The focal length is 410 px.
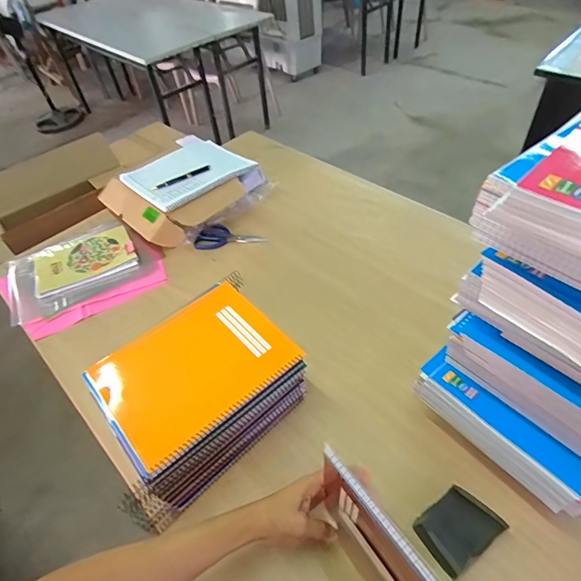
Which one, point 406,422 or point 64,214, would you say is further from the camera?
point 64,214

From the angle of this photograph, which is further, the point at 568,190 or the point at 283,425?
the point at 283,425

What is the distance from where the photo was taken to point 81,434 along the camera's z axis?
1.963m

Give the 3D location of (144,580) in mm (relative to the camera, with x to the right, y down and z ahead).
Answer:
(-146, 290, 410)

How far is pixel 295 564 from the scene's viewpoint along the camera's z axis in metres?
0.526

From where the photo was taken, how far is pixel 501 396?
510 mm

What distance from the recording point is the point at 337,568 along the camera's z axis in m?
0.518

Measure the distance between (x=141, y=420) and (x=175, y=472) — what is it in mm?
195

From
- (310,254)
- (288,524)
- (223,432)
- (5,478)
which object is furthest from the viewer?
(5,478)

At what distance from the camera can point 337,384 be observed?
0.722m

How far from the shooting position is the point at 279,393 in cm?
58.6

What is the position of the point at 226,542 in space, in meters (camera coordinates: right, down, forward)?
(-0.071, 0.280, 0.454)

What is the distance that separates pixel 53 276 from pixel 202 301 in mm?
505

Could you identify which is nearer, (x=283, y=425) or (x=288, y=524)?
(x=288, y=524)

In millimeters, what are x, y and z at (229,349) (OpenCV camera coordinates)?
(-101, 99, 680)

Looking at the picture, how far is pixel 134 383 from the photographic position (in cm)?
66.4

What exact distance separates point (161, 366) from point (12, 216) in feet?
3.831

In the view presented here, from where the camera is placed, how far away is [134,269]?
3.141ft

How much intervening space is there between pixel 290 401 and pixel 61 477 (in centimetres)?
175.4

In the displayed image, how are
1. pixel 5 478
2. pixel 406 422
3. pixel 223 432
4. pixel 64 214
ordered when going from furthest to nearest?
1. pixel 5 478
2. pixel 64 214
3. pixel 406 422
4. pixel 223 432

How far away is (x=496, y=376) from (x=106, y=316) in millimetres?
749

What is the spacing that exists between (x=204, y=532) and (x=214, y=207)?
712mm

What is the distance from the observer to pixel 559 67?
199.1cm
